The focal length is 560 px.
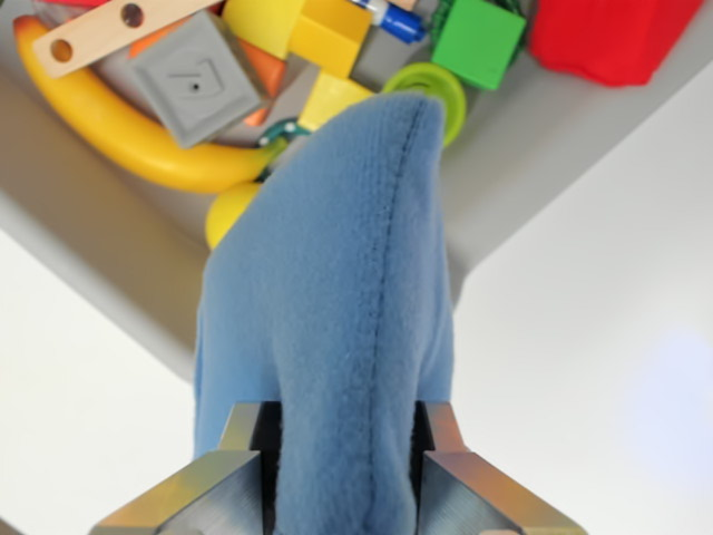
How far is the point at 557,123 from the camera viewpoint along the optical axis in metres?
0.346

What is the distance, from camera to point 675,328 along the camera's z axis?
0.450 meters

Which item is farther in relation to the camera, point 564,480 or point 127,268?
point 564,480

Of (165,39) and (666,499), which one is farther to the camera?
(666,499)

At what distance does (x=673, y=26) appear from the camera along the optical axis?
31.1cm

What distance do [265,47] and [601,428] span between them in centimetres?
39.8

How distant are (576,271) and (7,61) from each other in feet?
1.392

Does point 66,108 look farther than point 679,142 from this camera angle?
No

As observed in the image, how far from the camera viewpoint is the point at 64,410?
0.459 meters

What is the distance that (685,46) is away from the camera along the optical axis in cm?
32.2

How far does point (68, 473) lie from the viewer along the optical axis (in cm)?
47.7

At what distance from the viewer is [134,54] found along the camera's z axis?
354 mm

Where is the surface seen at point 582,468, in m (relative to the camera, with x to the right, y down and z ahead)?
(0.187, 0.172, 0.491)

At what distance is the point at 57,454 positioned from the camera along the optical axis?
0.471 metres

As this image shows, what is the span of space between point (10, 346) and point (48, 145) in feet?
0.594

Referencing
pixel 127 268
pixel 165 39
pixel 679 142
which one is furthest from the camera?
pixel 679 142

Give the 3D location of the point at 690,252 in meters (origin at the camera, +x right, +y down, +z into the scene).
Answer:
(0.246, -0.013, 0.430)

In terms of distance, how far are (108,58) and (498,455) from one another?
16.77 inches

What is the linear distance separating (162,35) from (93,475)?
0.359 m

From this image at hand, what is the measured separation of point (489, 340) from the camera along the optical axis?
0.451 meters

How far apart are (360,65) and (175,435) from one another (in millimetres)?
325

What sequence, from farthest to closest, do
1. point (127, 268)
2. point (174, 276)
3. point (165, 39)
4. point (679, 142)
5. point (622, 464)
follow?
point (622, 464)
point (679, 142)
point (174, 276)
point (127, 268)
point (165, 39)

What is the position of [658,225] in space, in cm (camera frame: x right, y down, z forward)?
(21.9, -3.3, 42.4)
